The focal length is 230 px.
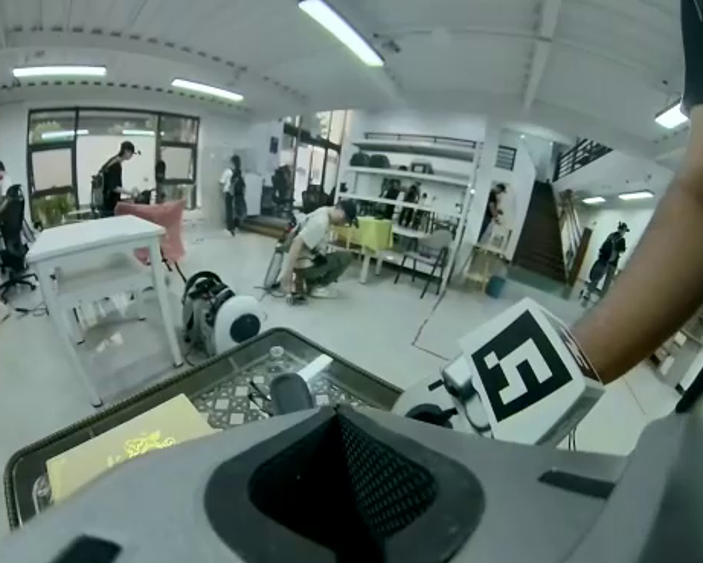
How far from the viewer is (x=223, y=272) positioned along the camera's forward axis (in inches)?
94.86

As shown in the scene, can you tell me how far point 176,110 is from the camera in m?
3.215

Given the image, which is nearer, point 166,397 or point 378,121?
point 166,397

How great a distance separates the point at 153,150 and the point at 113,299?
12.085 feet

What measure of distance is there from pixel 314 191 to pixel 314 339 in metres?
3.120

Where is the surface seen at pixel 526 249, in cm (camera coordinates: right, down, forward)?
(339.6, -64.3, 393.5)

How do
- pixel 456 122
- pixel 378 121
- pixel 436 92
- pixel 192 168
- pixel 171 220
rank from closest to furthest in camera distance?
pixel 171 220, pixel 436 92, pixel 192 168, pixel 456 122, pixel 378 121

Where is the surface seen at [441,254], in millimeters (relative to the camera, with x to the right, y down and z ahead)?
(1008, -311, 2517)

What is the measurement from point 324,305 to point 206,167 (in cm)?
447.0

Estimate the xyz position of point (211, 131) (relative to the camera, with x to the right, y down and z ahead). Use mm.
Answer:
(-2923, -3273, 3944)

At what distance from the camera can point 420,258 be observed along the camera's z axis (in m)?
2.640

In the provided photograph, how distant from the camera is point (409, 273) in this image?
3.368m

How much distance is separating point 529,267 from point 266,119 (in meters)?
6.237

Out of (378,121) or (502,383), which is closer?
(502,383)

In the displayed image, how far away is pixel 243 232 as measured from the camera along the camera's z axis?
4.372 meters

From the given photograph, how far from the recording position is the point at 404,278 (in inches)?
124.16

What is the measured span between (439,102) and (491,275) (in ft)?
8.709

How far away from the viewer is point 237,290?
2052 mm

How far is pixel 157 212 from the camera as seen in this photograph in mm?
1455

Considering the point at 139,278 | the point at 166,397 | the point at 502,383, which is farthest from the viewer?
the point at 139,278

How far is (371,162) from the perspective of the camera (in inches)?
128.39

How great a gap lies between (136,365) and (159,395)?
47.09 inches
